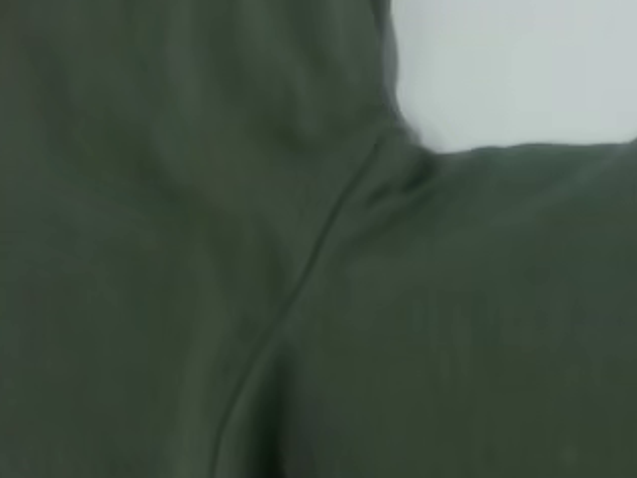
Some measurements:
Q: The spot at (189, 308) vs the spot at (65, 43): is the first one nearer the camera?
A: yes
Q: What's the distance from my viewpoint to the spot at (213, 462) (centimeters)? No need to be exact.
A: 25 centimeters
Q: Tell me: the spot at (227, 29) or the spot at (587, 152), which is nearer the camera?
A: the spot at (587, 152)
